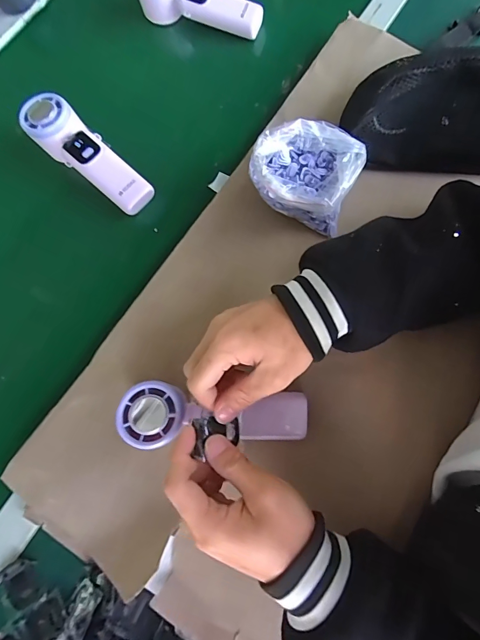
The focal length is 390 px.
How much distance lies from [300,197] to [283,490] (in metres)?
0.25

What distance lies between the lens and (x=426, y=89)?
36.1 centimetres

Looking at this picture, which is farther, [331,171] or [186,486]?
[331,171]

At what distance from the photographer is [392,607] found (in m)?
0.26

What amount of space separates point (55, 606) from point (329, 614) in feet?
0.86

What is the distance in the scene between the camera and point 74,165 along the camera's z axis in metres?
0.46

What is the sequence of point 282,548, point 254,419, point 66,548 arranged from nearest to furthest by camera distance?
point 282,548, point 254,419, point 66,548

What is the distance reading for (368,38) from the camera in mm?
447

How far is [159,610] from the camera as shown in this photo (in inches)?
14.27

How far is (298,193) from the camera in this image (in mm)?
364

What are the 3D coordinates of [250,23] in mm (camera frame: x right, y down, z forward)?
(19, -380, 471)

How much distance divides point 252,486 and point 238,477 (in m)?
0.01

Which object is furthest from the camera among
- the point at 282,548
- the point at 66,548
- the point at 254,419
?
the point at 66,548

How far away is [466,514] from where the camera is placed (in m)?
0.30

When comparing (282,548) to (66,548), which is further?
(66,548)

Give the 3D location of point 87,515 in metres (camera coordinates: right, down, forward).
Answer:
(-0.133, 0.176, 0.392)

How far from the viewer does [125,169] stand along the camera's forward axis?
450 millimetres

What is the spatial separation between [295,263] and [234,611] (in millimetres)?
333

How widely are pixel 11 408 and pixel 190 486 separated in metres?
0.51

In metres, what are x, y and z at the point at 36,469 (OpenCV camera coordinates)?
(-0.183, 0.137, 0.404)

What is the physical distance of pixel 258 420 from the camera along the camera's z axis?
0.36 m

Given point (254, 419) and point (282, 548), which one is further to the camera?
point (254, 419)

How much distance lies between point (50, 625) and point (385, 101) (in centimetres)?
58.8
